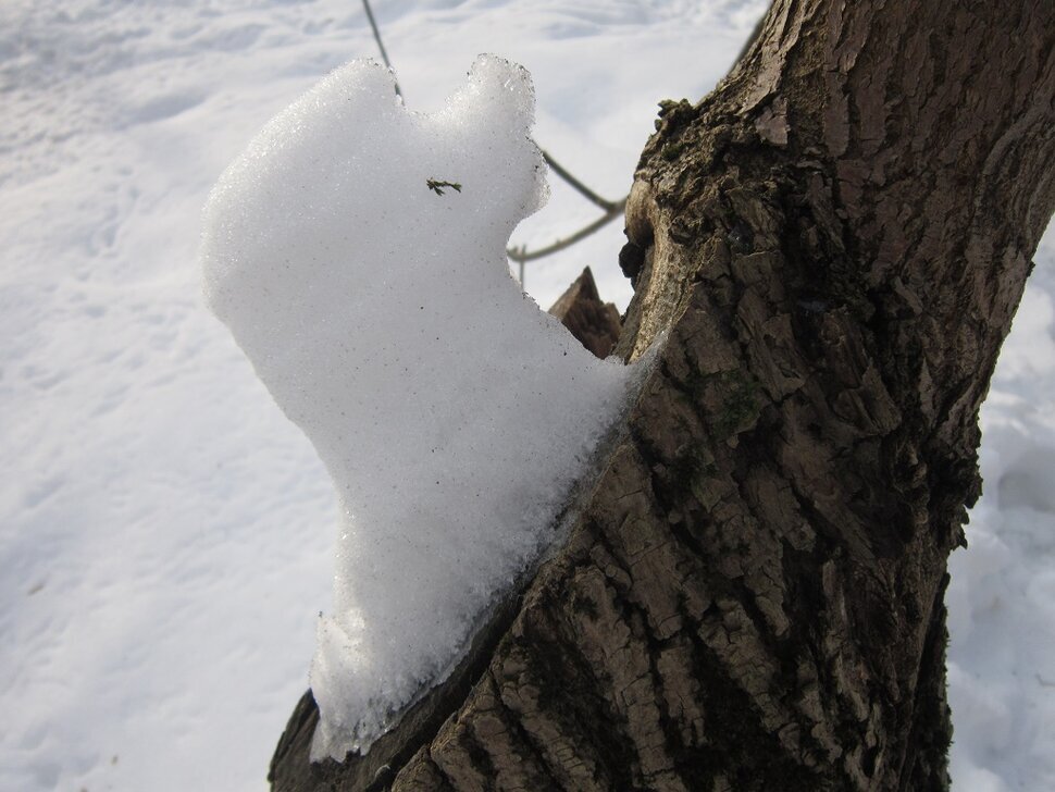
Distance, the snow sculpture seen at <409, 366> to the surface at <855, 63>? [centimeters] Answer in JSON.

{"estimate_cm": 19.9}

Measure the straight-line distance from the surface at <906, 153> to the surface at <802, 474>. [centimeters] Answer in JSON.

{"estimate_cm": 12.3}

What depth would a depth sensor at the camera report for the surface at <754, 103>? [centimeters] Answer in JSON.

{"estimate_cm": 37.7}

Along the viewing direction, how far away is the snow sculpture seen at <409, 366>? [centimeters] Answer in JSON.

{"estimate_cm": 37.0}

Report the depth value at the surface at <855, 63>. [centimeters] Answer in JSON.

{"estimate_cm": 35.1}

Determine whether the surface at <802, 474> is located at a distance greater than 10 centimeters from the camera. Answer in JSON.

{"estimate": true}

Estimate the camera's range to the surface at <906, 153>. [centimeters] Answer in JSON.

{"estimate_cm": 35.0}

